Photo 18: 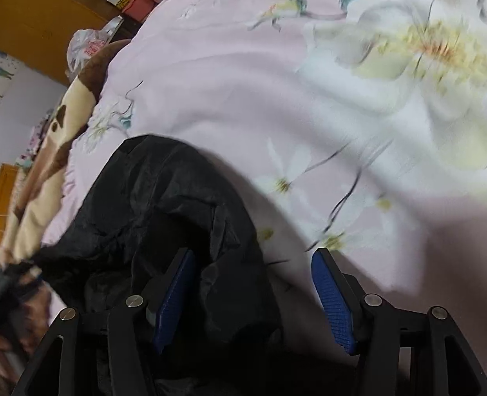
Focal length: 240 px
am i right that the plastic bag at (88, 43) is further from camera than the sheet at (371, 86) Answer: Yes.
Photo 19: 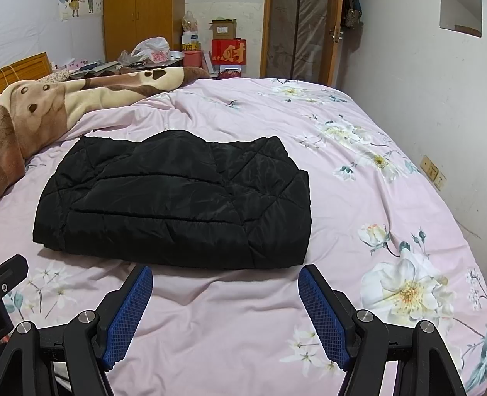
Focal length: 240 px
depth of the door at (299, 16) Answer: It's 235.5 cm away.
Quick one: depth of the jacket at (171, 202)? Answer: Depth: 33.9 cm.
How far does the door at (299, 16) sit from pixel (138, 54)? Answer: About 207.1 cm, straight-line.
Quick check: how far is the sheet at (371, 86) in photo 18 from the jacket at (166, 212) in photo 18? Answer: About 14.8 cm apart.
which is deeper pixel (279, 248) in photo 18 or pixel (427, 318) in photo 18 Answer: Pixel (279, 248) in photo 18 is more distant.
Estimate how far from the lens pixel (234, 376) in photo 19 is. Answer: I'd say 23.4 cm.
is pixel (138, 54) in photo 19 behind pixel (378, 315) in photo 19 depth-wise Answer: Yes.
